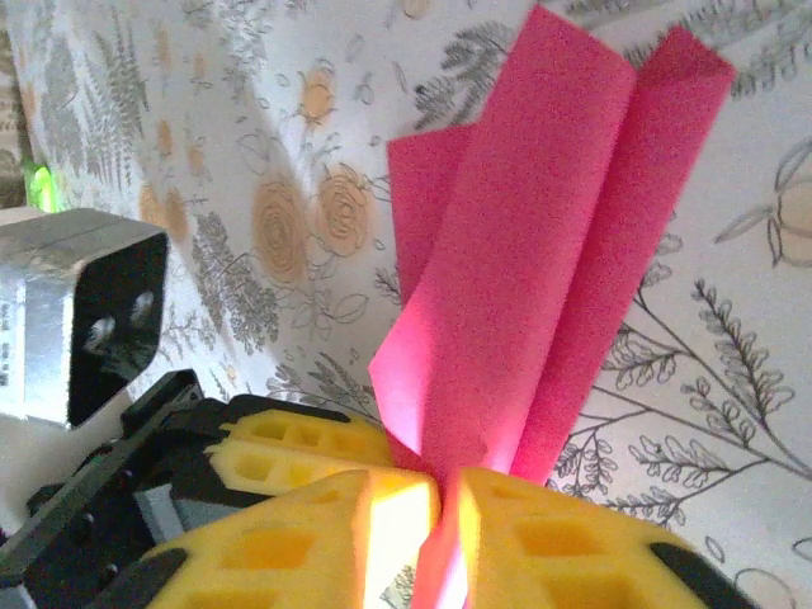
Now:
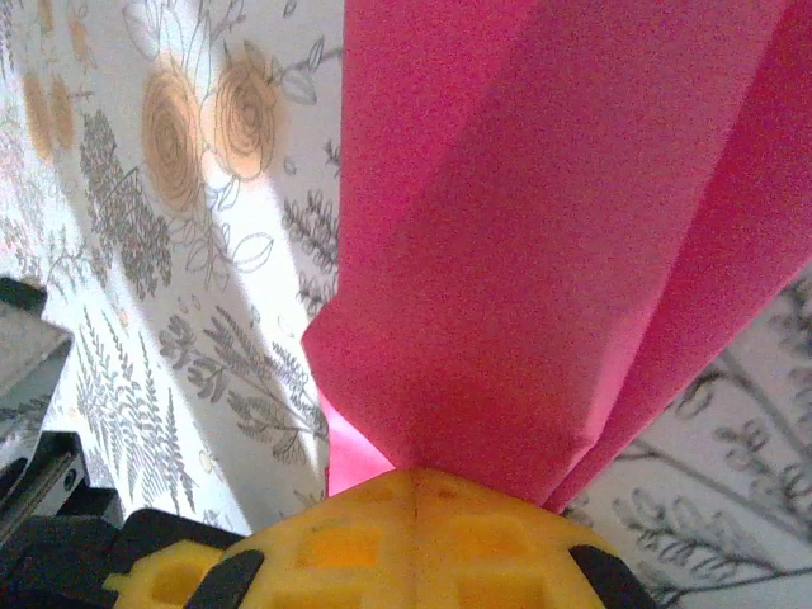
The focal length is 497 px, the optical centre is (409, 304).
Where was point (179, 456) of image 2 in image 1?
hidden
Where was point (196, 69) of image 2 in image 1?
[300, 181]
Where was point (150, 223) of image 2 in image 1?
[258, 294]
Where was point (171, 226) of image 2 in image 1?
[278, 295]
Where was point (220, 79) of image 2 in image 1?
[320, 187]
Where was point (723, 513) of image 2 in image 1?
[694, 440]
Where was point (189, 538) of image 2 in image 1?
moved
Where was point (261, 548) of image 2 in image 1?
on the gripper
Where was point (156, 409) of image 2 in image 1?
hidden
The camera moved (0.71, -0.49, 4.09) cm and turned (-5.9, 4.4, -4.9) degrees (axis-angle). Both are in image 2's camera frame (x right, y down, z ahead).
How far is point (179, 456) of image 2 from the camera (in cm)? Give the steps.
Same point in image 1: hidden, so can't triangulate
Estimated depth ≈ 18.6 cm
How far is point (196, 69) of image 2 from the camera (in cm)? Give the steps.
Same point in image 1: (300, 181)
Lens distortion: small
With the camera's turn undone = (300, 181) rotated by (5.9, -4.4, 4.9) degrees = (269, 111)
Shift in x = 269 - 196 = 73 px
Pixels from centre = 269 - 409 = -140 px
Depth = (focal length * move right - pixels from centre * move ahead) / shift = (497 * 0.71 - (-140) * 4.09) / 73 = (352.87 - (-572.6)) / 73 = 925.47 / 73 = 12.7 cm
